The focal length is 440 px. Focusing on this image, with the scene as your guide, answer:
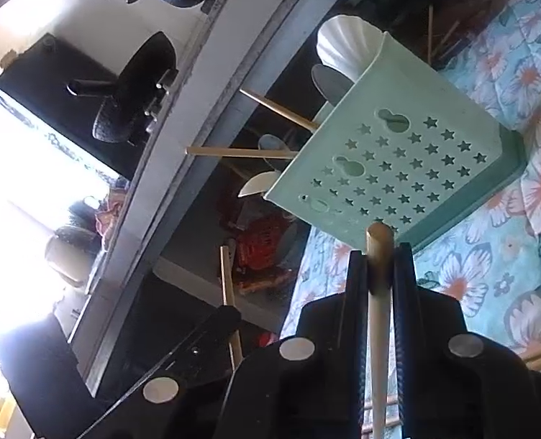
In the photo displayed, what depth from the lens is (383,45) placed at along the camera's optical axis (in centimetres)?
28.1

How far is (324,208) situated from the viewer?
1.278 ft

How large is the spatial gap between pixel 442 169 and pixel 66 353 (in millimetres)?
308

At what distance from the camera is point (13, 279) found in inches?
63.28

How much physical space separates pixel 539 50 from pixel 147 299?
4.253 ft

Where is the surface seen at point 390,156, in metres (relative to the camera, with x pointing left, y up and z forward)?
(-0.090, 0.047, 0.324)

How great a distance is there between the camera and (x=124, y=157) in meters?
1.23

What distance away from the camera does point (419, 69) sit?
29.2 cm

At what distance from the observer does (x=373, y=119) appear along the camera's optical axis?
304 mm

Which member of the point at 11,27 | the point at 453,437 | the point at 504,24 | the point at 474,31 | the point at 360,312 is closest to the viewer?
the point at 453,437

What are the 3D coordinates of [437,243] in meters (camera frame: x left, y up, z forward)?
(-0.135, -0.022, 0.343)

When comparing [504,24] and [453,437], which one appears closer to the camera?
[453,437]

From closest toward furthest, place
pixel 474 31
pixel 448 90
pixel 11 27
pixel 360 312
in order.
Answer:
pixel 360 312 < pixel 448 90 < pixel 474 31 < pixel 11 27

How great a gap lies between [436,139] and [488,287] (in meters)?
0.11

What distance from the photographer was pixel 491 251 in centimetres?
27.6

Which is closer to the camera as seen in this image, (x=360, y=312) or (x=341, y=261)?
(x=360, y=312)

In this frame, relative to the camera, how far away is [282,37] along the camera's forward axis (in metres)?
0.51

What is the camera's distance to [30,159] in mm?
1629

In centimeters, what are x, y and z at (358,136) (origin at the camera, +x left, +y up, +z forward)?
(-6.5, 6.2, 31.9)

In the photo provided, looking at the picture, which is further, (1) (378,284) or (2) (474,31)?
(2) (474,31)

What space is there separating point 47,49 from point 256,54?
44.27 inches

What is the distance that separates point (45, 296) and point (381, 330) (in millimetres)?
1826

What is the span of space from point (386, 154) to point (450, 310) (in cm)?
24.8
